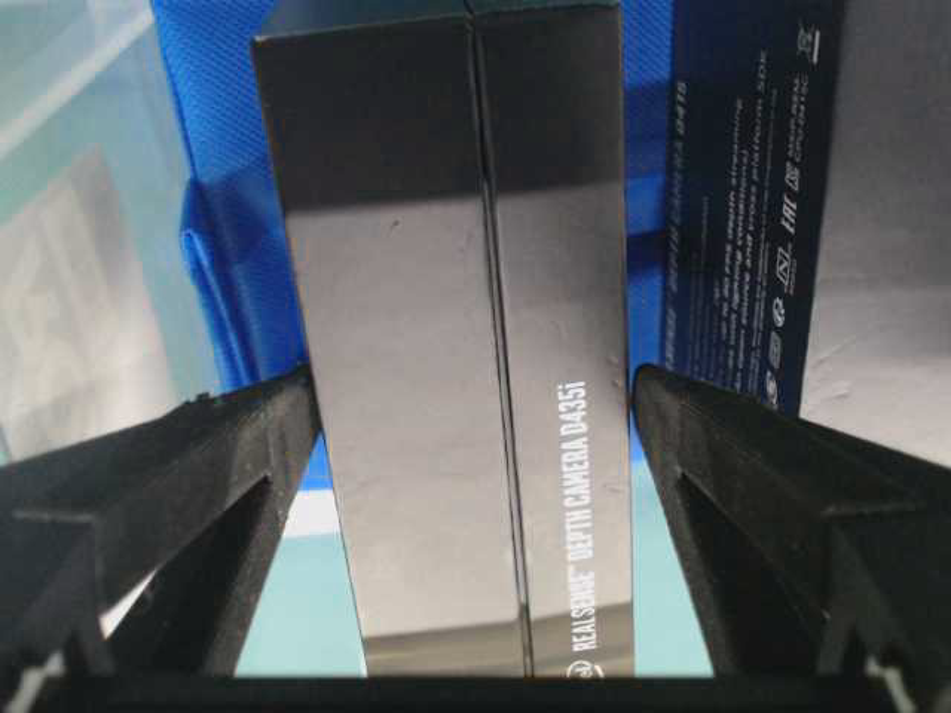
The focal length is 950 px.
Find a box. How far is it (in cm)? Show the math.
Pixel: (437, 219)
Opposite edges: (308, 341), (623, 334)
Span in pixels = √((623 − 308)² + (341 − 334)²) = 315 px
Real span ≈ 5.0 cm
Distance = focal length × real span / span in pixels = 950 × 5.0 / 315 = 15.1 cm
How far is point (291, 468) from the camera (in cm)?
15.5
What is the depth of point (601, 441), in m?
0.160
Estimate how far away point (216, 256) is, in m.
0.208
